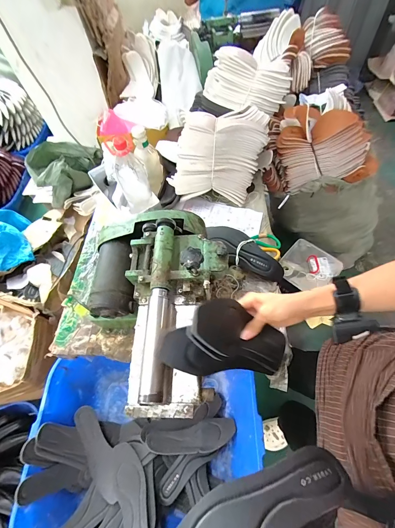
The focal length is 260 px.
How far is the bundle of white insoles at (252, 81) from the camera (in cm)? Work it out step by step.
Edges: (208, 71), (289, 92)
Actual size ≈ 27.7 cm
Size in the image = √((289 − 208)² + (92 − 71)²) = 84 px
Depth = focal length × actual size ÷ size in the image = 260 × 27.7 ÷ 84 = 85.7 cm
